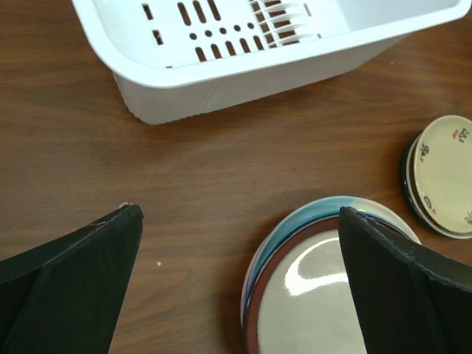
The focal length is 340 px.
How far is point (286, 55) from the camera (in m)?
0.232
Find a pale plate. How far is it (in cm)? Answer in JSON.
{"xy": [455, 165], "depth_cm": 45.6}
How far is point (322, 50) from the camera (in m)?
0.243
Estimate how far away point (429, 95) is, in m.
0.506
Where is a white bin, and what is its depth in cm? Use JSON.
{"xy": [201, 29], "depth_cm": 38.0}
